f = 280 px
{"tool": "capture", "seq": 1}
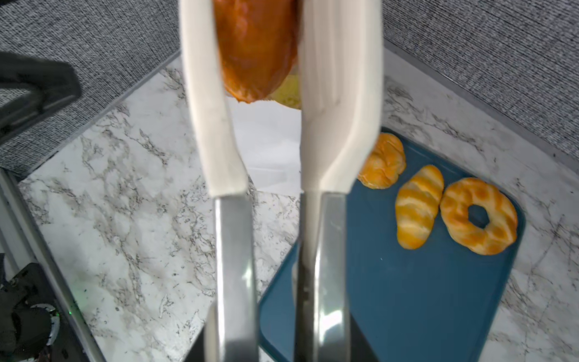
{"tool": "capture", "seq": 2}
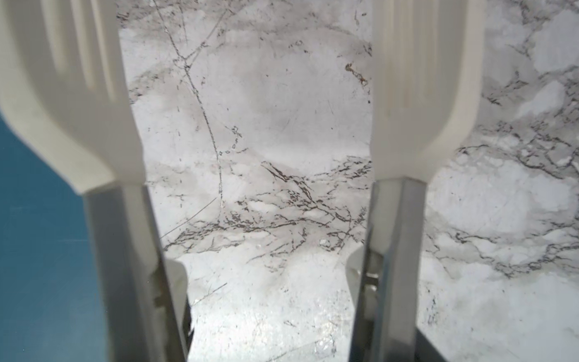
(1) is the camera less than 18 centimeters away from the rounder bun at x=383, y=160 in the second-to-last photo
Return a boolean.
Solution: false
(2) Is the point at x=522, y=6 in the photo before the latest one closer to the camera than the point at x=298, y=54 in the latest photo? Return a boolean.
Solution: false
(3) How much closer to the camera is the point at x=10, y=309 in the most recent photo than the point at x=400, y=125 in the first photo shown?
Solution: 32.6 centimeters
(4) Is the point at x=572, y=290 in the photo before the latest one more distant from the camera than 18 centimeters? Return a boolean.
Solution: true
